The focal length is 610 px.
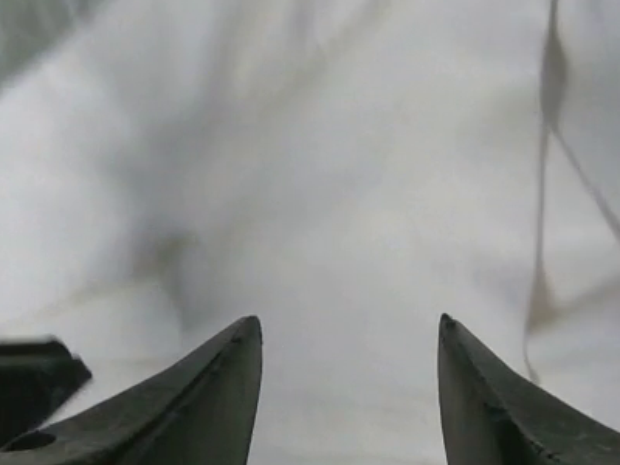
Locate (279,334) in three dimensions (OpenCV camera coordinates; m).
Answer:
(-0.014, 0.048, 0.288)

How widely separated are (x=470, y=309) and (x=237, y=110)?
0.135 metres

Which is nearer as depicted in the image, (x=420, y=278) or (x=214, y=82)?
(x=420, y=278)

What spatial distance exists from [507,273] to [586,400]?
0.055 m

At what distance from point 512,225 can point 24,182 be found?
292 mm

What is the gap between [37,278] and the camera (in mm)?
387

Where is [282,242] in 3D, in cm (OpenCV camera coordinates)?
(-1.2, 0.5, 27.7)

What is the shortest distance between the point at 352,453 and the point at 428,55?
0.177 m

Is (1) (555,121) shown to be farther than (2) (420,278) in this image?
No

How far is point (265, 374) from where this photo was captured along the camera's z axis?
297 millimetres

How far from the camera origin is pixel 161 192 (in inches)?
12.37

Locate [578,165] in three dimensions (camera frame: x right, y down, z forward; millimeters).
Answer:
(92, -23, 201)

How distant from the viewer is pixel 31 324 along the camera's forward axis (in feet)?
1.315

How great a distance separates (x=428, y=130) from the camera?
0.755 feet

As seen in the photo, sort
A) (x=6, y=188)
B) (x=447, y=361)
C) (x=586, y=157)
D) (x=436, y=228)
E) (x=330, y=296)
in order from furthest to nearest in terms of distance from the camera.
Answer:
(x=6, y=188)
(x=330, y=296)
(x=436, y=228)
(x=586, y=157)
(x=447, y=361)

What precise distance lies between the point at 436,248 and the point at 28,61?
25.8cm

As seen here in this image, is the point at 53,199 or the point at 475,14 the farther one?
the point at 53,199

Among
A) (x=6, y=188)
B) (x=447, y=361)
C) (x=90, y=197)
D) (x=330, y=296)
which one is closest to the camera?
(x=447, y=361)

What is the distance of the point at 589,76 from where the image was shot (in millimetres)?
195

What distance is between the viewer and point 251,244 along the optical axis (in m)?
0.287

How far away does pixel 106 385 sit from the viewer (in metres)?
0.370

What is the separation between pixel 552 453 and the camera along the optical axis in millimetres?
65

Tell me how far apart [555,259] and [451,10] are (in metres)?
0.097
